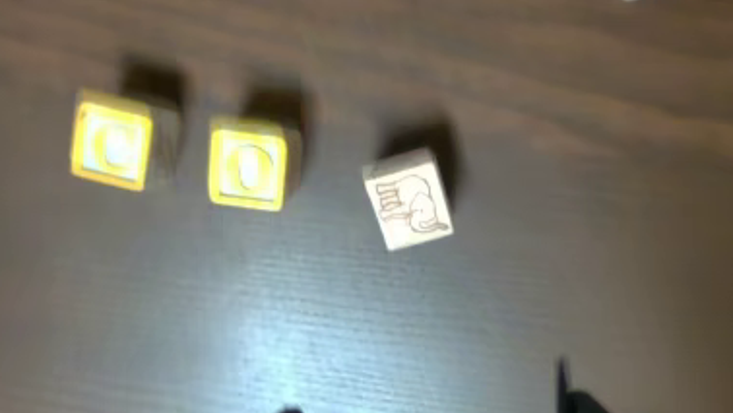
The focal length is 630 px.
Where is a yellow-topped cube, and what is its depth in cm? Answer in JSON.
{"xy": [111, 138], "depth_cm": 24.8}
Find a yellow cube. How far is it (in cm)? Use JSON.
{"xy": [251, 150], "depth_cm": 24.8}
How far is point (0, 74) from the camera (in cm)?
27.3
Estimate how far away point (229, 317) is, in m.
0.30
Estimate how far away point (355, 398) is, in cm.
30.3
